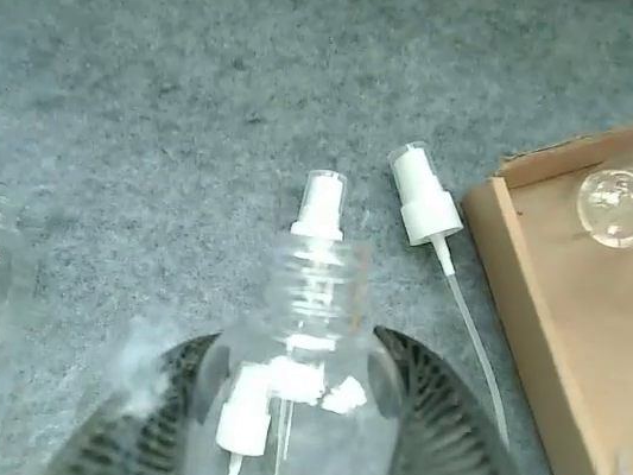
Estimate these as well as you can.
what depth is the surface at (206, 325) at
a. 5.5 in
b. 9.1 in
b
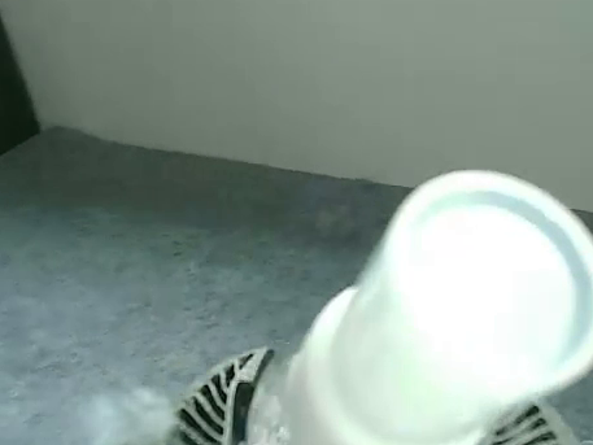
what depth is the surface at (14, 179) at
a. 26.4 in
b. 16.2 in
a
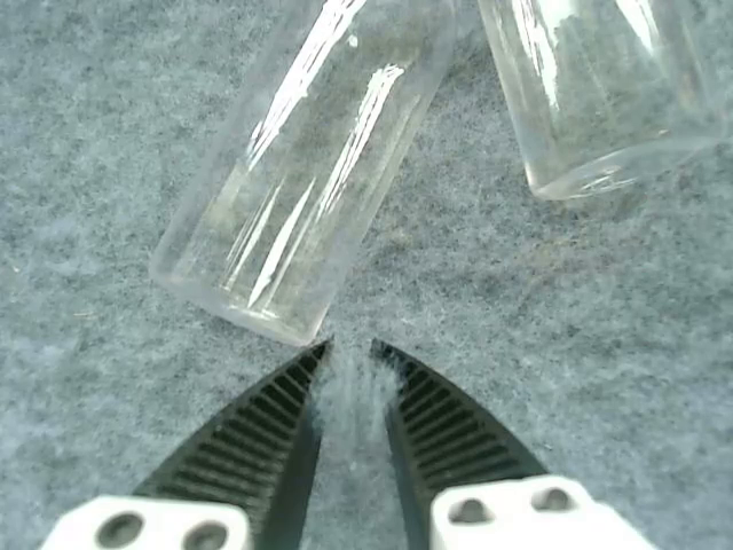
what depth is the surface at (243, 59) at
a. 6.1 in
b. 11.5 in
a
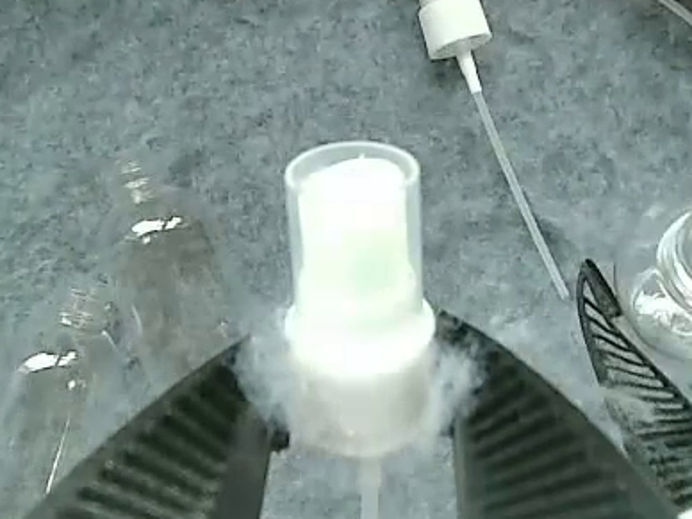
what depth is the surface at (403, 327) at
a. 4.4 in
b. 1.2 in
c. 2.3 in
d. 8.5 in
a
